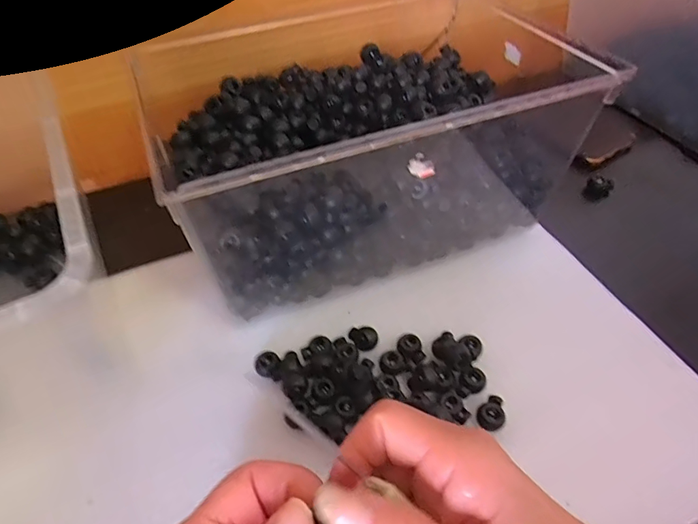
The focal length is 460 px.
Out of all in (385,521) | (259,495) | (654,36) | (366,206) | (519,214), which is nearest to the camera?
(385,521)

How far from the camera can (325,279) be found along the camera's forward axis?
37.8 centimetres

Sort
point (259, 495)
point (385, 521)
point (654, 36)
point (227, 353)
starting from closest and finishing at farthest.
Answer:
point (385, 521)
point (259, 495)
point (227, 353)
point (654, 36)

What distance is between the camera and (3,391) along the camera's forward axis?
1.058 feet

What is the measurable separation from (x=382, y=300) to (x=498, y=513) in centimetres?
32.6

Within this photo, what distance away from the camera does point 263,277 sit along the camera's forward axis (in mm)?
345

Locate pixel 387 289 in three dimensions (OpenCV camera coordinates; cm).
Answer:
(4.1, 2.9, 50.1)

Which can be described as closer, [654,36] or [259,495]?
[259,495]

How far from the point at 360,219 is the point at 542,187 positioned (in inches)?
7.11

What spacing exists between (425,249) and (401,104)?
146 mm

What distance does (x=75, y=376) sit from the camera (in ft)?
1.099

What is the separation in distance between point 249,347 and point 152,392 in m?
0.081

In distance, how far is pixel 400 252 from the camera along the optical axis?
0.395m

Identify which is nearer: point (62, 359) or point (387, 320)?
point (62, 359)

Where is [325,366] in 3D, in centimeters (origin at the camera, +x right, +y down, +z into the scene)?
(-1.7, 7.8, 34.4)

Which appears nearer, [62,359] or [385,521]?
[385,521]

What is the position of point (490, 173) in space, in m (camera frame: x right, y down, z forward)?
(0.111, -0.070, 0.369)

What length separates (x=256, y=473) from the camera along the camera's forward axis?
20.7 cm

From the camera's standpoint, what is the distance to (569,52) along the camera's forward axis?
0.382m

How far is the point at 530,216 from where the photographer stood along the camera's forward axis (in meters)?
0.455

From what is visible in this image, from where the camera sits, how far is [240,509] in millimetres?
200

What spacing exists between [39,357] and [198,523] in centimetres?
21.9

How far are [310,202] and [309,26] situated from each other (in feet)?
1.270
